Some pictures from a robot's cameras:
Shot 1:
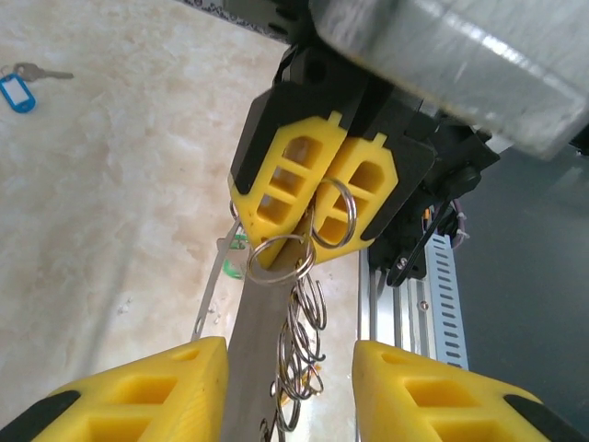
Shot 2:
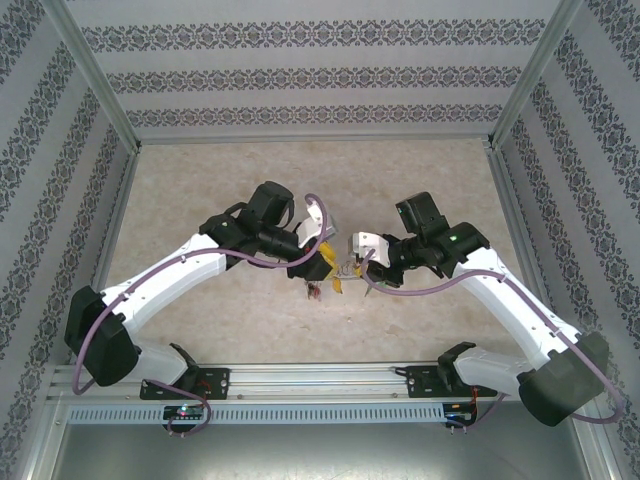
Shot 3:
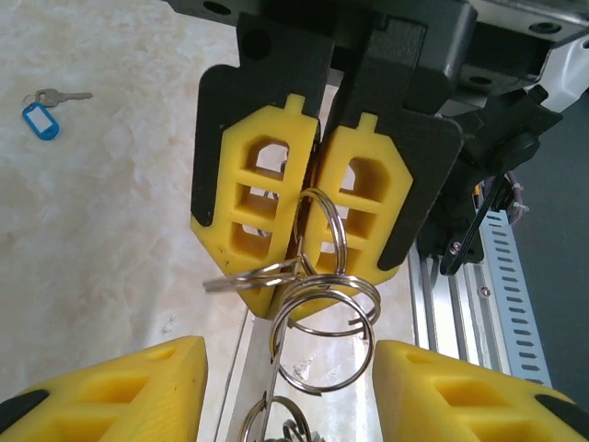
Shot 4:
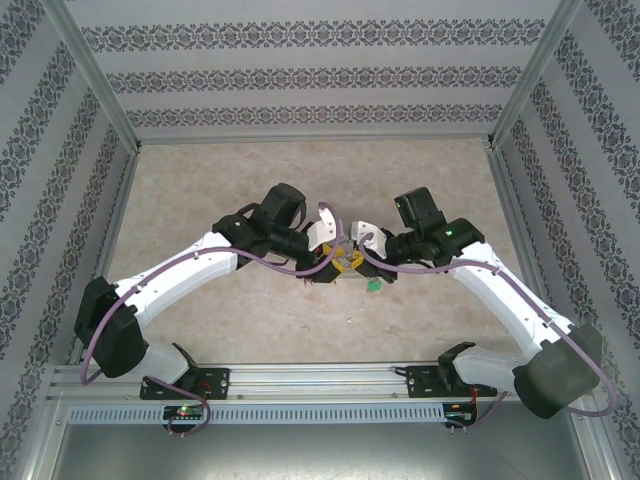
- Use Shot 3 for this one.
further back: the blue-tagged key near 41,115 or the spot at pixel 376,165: the blue-tagged key near 41,115
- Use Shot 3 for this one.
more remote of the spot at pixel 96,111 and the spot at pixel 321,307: the spot at pixel 96,111
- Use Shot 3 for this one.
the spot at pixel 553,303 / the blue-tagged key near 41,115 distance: 556mm
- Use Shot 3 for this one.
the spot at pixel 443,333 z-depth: 333mm
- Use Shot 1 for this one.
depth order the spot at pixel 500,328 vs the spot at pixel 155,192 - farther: the spot at pixel 500,328
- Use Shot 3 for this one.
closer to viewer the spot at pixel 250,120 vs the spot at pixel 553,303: the spot at pixel 250,120
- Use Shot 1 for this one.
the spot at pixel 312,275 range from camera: 373mm
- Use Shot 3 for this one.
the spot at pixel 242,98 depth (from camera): 75mm
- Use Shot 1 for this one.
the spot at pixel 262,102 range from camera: 108mm
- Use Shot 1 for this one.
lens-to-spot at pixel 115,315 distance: 293mm
